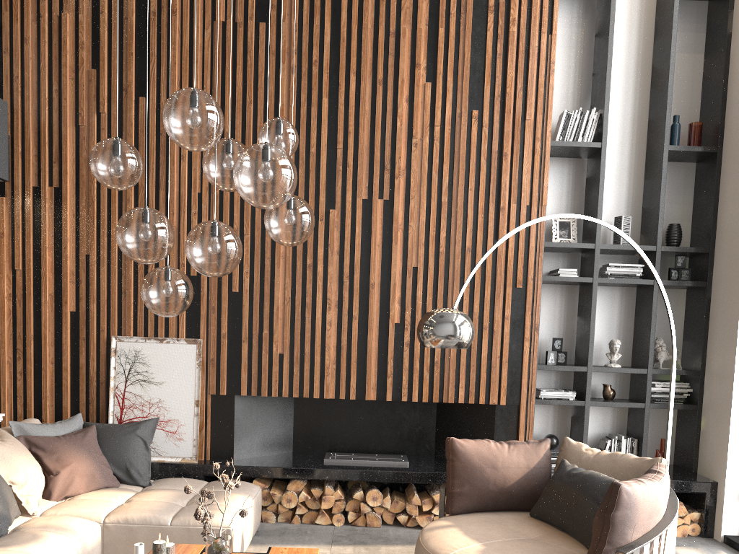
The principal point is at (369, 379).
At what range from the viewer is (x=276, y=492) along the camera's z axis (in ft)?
16.7

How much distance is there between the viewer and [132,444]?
4.67 meters

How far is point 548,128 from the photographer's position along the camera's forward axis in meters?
4.99

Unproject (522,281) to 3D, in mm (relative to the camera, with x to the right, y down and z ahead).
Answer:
(1229, -790, 5087)

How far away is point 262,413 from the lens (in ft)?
17.7

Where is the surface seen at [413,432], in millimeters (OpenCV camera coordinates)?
(391, 471, 5651)

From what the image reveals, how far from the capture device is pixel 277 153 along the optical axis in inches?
89.5

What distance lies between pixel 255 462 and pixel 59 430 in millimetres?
1482

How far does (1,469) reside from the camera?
3.80 meters

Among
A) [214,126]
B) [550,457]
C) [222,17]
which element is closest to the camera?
[214,126]

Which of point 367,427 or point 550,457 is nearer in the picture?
point 550,457

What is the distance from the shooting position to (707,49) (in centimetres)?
539

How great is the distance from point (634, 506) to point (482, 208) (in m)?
2.82

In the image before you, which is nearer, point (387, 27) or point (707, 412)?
point (387, 27)

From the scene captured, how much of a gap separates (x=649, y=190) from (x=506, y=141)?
1.41m

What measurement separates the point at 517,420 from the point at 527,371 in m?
0.41

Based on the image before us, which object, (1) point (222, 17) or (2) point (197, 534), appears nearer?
(2) point (197, 534)

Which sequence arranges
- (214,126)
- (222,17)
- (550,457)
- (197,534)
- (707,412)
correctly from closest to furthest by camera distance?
(214,126) < (197,534) < (550,457) < (222,17) < (707,412)

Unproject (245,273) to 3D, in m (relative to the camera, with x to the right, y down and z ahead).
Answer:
(-0.99, -0.86, 5.07)

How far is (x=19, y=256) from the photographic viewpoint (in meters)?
5.04

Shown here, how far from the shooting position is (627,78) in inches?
215

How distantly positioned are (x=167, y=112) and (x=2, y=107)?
11.6ft

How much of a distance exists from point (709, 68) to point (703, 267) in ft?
5.54
